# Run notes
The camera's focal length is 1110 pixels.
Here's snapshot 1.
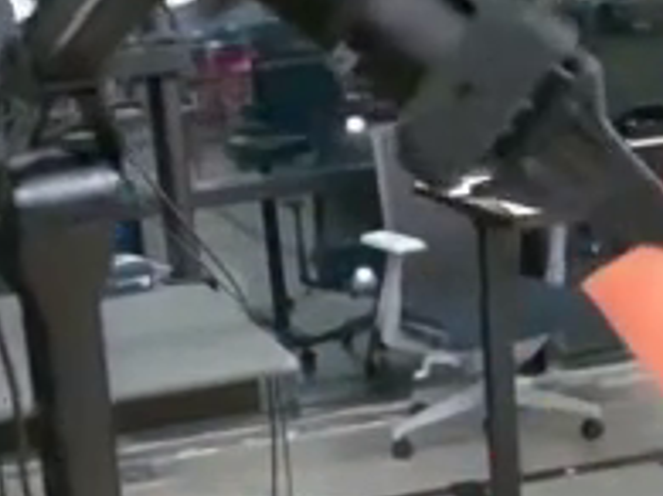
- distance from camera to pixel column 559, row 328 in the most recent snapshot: 369 cm
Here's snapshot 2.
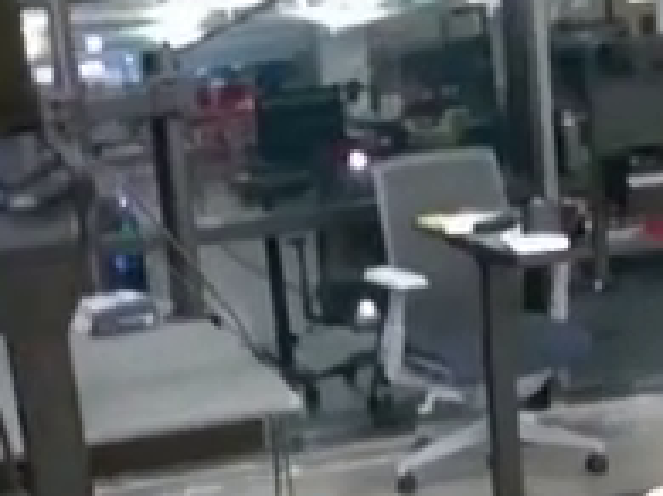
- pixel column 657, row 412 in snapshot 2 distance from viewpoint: 412 cm
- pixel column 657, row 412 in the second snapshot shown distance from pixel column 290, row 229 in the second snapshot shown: 149 cm
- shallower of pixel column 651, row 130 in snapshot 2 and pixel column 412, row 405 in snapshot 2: Pixel column 651, row 130 in snapshot 2
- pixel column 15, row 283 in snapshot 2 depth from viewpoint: 67 cm
